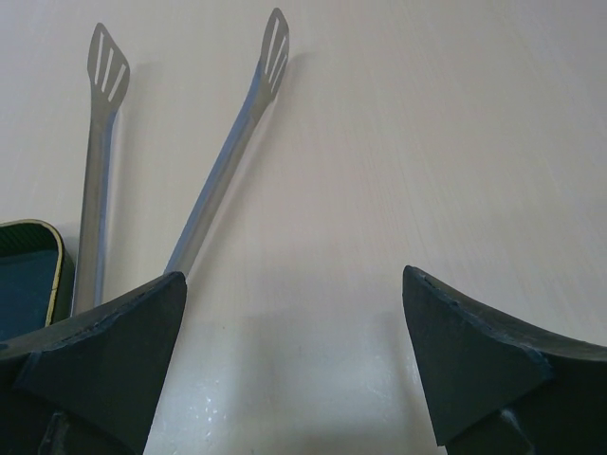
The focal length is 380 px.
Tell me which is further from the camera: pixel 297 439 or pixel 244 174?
pixel 244 174

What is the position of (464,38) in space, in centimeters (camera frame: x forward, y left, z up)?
(27.5, -11.8, 14.2)

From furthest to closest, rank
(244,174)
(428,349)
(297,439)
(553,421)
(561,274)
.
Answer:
(244,174), (561,274), (297,439), (428,349), (553,421)

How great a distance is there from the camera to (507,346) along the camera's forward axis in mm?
73

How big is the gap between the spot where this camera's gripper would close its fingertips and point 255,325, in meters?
0.054

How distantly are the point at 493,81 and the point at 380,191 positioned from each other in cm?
11.8

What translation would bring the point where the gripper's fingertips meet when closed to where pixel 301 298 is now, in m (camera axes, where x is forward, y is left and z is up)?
(0.045, -0.003, -0.016)

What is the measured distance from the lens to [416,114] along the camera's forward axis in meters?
0.245

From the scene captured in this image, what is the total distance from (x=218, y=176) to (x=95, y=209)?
7.9 centimetres

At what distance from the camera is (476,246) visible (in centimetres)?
19.6

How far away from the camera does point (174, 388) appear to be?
0.180 metres

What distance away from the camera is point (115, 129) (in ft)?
0.893

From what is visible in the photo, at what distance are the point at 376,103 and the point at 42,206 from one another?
0.764ft

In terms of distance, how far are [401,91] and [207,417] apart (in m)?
0.229

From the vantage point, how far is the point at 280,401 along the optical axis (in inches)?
6.74

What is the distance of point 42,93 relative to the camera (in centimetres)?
30.4

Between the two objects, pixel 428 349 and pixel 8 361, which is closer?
pixel 8 361

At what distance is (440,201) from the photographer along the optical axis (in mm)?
212

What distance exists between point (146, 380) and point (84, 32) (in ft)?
1.167

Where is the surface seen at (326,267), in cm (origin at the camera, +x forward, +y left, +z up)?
(20.1, -1.1, -2.0)

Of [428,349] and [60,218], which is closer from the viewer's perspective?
[428,349]

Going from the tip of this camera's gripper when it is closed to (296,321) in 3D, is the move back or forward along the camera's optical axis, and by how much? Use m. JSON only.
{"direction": "forward", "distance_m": 0.039}

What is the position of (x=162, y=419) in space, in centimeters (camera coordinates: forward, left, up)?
(17.4, 6.7, -8.8)

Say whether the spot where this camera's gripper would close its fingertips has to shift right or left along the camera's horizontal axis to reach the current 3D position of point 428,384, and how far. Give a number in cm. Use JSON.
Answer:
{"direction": "right", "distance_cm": 4.4}

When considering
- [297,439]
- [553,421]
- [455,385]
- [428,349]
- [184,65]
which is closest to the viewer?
[553,421]

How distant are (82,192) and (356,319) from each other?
0.196m

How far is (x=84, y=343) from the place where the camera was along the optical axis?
8.2cm
